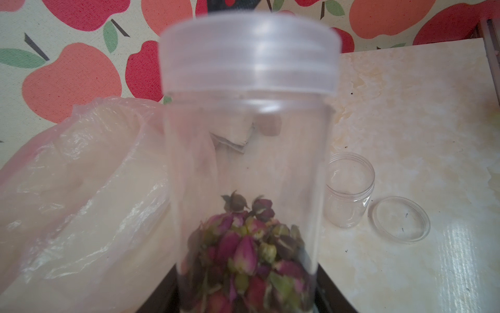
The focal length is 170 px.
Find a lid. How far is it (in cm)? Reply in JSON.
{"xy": [401, 221], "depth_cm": 27.3}
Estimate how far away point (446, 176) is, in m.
0.284
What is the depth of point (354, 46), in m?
0.579
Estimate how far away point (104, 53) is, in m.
0.432
